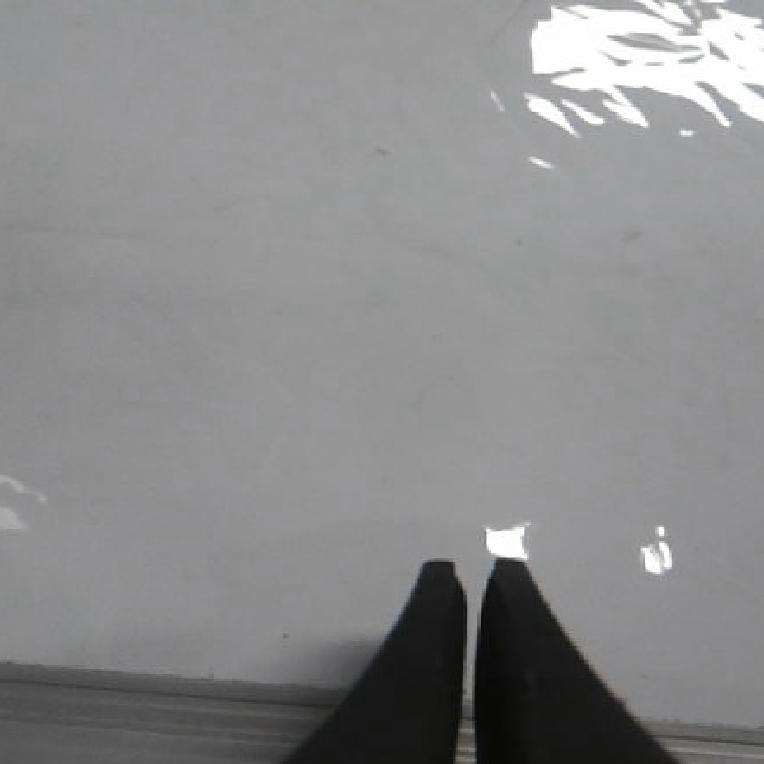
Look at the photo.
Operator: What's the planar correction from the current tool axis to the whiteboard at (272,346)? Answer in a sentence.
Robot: It's 1.5 in to the left and 0.9 in up in the gripper's frame.
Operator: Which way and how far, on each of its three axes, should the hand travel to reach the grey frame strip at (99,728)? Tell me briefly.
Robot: 2.6 in to the left, 1.5 in down and 0.9 in forward.
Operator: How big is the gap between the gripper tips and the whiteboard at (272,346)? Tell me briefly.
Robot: Something like 2.7 in.
